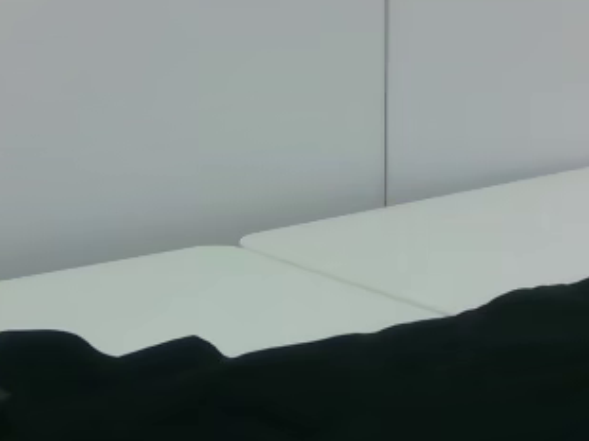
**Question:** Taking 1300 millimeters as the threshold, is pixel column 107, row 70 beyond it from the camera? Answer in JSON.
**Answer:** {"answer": false}

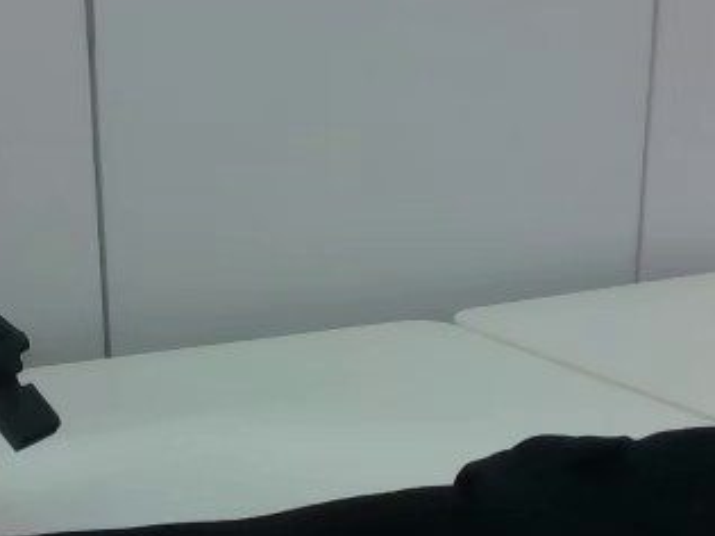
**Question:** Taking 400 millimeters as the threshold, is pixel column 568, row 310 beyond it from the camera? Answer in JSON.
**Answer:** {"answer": true}

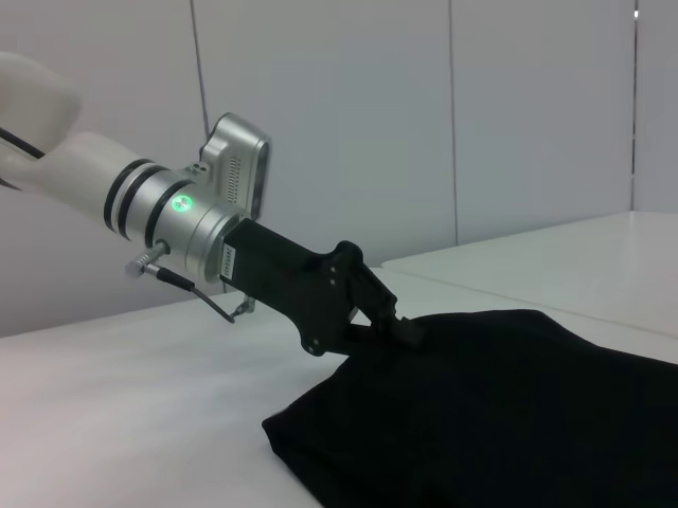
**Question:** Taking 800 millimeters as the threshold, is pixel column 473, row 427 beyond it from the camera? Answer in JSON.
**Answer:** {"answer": false}

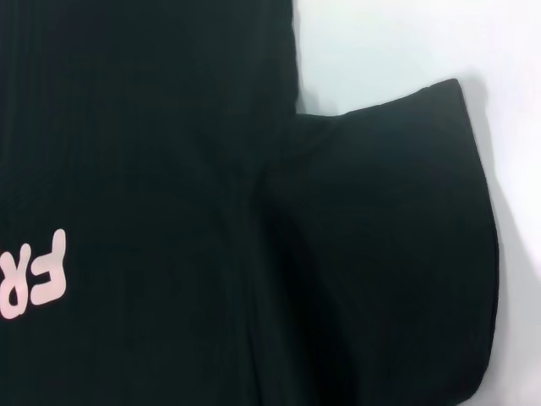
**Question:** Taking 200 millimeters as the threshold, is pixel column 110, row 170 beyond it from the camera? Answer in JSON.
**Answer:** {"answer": true}

